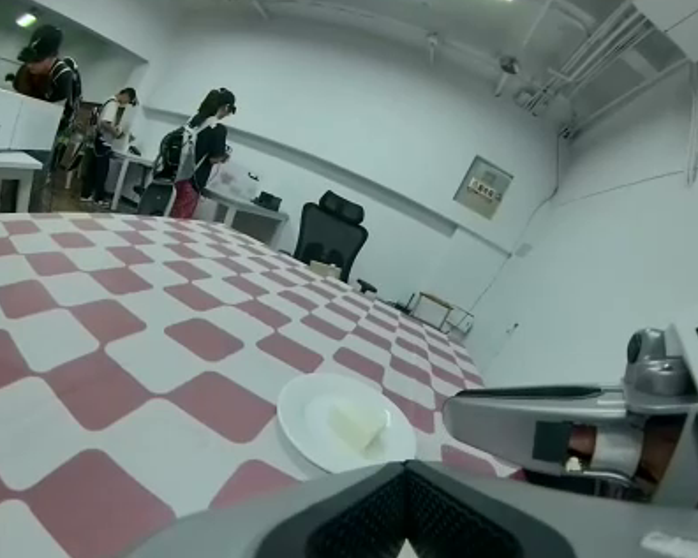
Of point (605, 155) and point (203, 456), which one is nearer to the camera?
point (203, 456)

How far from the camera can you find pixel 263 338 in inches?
14.24

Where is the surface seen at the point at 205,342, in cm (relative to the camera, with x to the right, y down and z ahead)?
(-17.2, 6.9, 29.8)

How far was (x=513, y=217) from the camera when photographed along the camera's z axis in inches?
99.55

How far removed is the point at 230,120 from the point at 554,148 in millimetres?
3753

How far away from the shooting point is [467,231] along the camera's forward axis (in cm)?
267.4

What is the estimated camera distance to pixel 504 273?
2.547 meters

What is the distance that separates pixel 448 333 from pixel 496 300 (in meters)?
0.640

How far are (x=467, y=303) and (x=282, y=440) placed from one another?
2850mm

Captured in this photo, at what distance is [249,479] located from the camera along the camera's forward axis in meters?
0.156

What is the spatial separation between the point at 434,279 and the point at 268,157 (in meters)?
2.389

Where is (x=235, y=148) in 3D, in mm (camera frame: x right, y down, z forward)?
(-1423, -1643, 3236)

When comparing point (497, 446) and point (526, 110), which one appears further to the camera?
point (526, 110)

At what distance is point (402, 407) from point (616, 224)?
1933 mm

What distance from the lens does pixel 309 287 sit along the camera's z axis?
27.32 inches

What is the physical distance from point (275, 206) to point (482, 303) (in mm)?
2484

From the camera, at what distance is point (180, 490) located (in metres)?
0.127

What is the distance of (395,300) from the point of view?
2932 mm

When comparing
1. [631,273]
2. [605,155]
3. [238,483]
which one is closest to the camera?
[238,483]

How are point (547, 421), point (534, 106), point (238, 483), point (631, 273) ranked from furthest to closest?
point (534, 106), point (631, 273), point (238, 483), point (547, 421)

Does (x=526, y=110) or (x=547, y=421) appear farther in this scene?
(x=526, y=110)

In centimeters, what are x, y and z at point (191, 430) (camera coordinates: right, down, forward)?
(-12.9, 11.2, 17.7)

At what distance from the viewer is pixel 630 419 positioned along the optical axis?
61 mm
